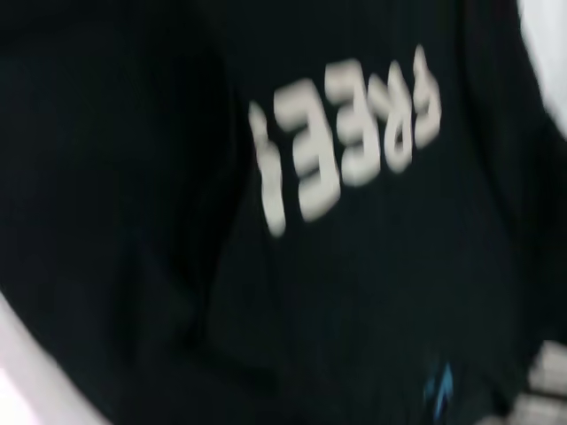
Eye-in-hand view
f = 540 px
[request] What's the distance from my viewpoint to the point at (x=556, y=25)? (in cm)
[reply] 50.3 centimeters
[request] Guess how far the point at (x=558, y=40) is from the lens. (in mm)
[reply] 505 millimeters
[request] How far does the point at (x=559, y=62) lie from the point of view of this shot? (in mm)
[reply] 505 millimeters
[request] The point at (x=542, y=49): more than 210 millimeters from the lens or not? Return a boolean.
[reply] True
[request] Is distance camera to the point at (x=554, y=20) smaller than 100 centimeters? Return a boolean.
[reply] True
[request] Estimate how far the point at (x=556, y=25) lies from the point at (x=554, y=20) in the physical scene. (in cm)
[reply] 0.8 centimeters
